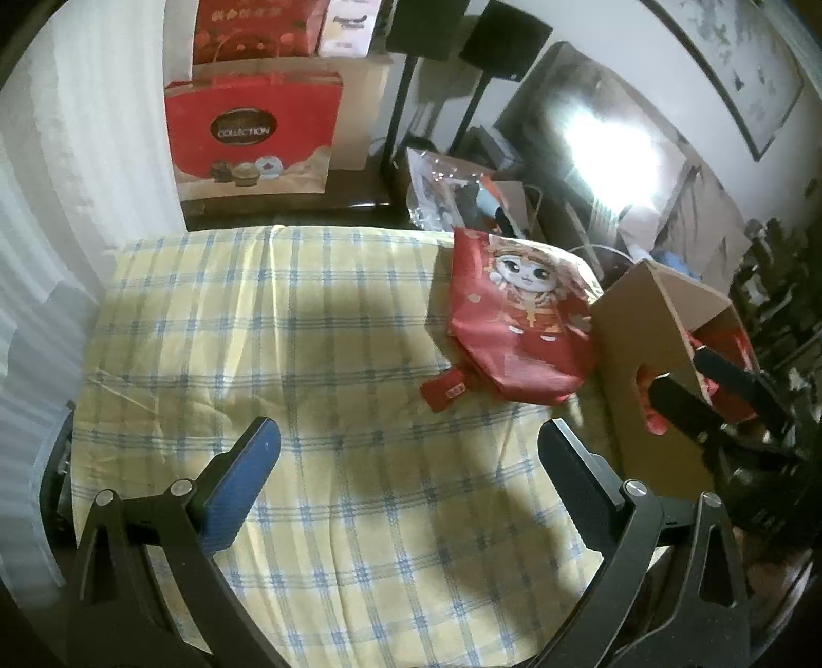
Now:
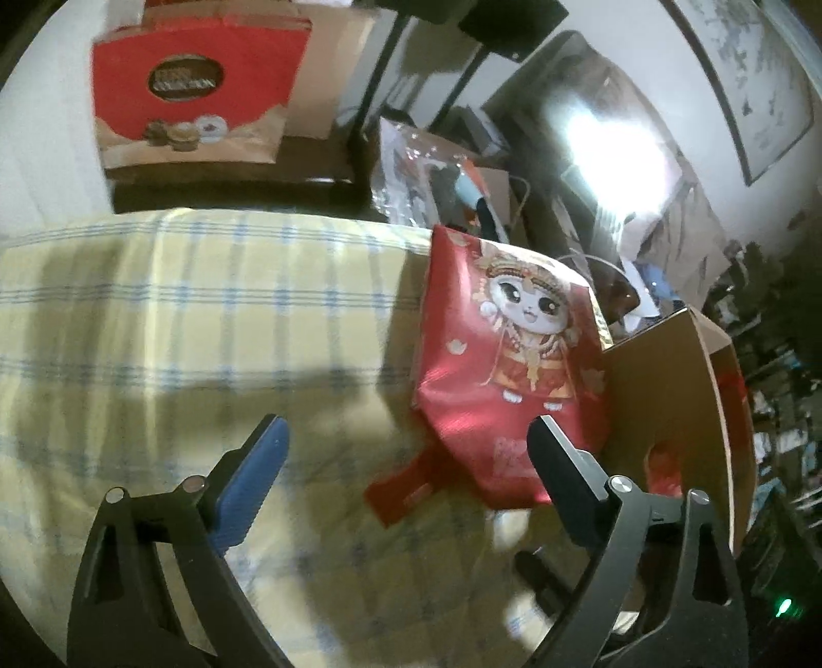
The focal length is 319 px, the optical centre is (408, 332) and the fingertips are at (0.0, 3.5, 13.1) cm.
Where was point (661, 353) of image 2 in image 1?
[634, 300]
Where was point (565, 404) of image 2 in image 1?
[557, 337]
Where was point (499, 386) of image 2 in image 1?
[505, 323]
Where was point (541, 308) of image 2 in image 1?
[535, 275]
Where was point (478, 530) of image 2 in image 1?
[502, 424]
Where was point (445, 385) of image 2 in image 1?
[468, 321]
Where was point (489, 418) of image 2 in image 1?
[501, 343]
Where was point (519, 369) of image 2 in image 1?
[520, 313]
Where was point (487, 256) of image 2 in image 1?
[493, 243]
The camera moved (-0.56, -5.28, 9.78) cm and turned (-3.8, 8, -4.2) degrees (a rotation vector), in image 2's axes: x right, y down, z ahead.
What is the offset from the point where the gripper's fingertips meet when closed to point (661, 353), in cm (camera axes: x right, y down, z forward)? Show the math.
Same point in image 1: (634, 300)
Lens distortion: too large to triangulate
Depth by eye: about 17.7 cm
Right of the camera: about 18.4 cm
Down from the camera: about 1.5 cm
Offset = (right, down, depth) - fingertips = (18.4, 1.5, 17.7) - (0.0, 3.5, 13.1) = (18.4, -2.0, 4.6) cm
Is that point where the fingertips would close? no
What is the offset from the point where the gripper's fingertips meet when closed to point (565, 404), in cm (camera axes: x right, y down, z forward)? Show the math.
Same point in image 1: (557, 337)
Lens distortion: too large to triangulate
Depth by eye: about 18.9 cm
Right of the camera: about 10.4 cm
Down from the camera: about 4.8 cm
Offset = (right, down, depth) - fingertips = (10.4, 4.8, 18.9) - (0.0, 3.5, 13.1) = (10.4, 1.3, 5.8) cm
Is that point where the fingertips would close? no
